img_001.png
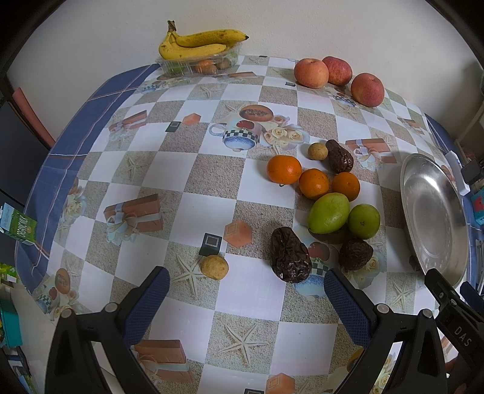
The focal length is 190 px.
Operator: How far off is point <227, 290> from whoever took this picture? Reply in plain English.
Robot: Looks like 0.173 m.
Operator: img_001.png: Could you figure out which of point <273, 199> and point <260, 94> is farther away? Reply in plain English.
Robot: Point <260, 94> is further.
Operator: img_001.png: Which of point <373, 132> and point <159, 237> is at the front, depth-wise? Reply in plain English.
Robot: Point <159, 237> is closest.
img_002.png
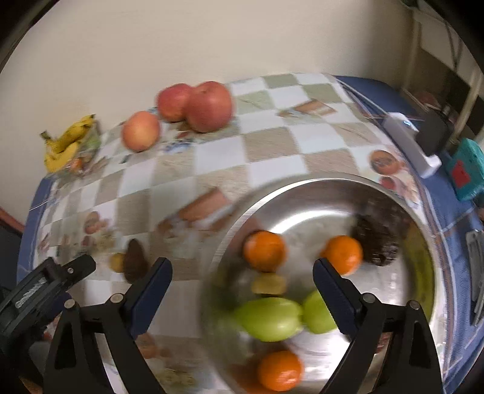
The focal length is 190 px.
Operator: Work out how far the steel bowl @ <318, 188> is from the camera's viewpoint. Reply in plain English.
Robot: I'd estimate 0.165 m.
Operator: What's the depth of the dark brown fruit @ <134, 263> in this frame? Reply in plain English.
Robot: Maybe 0.164 m.
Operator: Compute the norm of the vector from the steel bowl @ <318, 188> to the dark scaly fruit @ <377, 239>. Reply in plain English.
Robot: About 0.076 m, straight-line.
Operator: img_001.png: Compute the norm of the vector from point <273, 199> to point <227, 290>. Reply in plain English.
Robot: Close to 0.112 m.
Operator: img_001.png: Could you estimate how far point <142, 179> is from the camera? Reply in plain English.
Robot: Point <142, 179> sits about 0.224 m away.
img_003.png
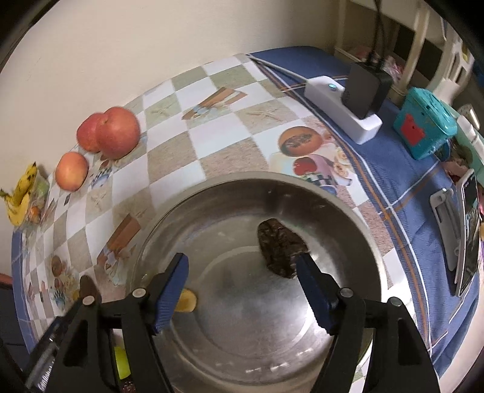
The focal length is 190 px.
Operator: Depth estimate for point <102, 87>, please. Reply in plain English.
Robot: About 0.230 m.
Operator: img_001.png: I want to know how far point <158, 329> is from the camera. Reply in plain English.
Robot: I'd estimate 0.155 m.
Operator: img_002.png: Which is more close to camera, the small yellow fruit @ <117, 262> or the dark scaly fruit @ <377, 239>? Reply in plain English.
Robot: The dark scaly fruit is closest.
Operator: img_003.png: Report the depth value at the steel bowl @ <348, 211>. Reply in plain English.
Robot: I'd estimate 0.135 m.
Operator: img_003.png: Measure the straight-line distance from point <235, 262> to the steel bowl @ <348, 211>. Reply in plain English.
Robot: About 0.109 m apart.
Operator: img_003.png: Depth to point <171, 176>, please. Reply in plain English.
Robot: Maybe 0.198 m.
